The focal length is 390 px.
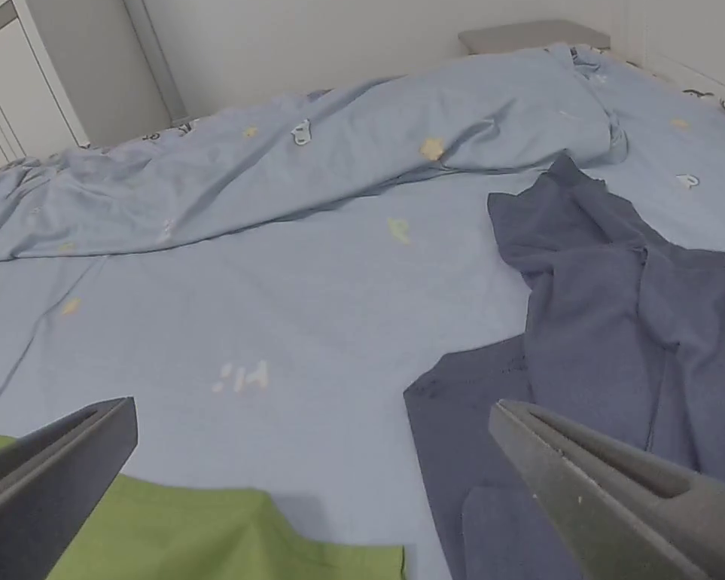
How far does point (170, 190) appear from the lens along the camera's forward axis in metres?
0.53

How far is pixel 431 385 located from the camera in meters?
0.29

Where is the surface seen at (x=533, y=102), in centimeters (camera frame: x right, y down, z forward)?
(24.0, -24.4, 47.7)

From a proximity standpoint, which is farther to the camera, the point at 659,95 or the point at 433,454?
the point at 659,95

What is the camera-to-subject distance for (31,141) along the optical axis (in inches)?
37.96

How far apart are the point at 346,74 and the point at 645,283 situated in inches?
51.10

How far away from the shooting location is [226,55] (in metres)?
1.23

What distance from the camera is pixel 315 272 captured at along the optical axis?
0.41m

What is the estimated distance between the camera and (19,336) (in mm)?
404

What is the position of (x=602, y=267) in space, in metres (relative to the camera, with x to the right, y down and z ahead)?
(0.194, -0.012, 0.294)

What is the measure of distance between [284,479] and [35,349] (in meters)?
0.36

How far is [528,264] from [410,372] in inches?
5.44

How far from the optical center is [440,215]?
44.0 centimetres

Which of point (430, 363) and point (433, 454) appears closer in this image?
point (433, 454)

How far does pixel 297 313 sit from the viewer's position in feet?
1.22

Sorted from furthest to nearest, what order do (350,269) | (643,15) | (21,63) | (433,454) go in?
1. (21,63)
2. (643,15)
3. (350,269)
4. (433,454)

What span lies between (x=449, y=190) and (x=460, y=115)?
0.369 feet

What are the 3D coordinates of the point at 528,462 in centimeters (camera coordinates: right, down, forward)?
(3.8, 4.0, 8.5)

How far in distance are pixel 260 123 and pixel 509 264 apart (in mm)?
475

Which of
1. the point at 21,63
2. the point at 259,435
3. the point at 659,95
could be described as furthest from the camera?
the point at 21,63

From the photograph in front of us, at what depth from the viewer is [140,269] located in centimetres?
47.1

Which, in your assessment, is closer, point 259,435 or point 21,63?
point 259,435

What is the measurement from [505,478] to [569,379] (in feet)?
0.26
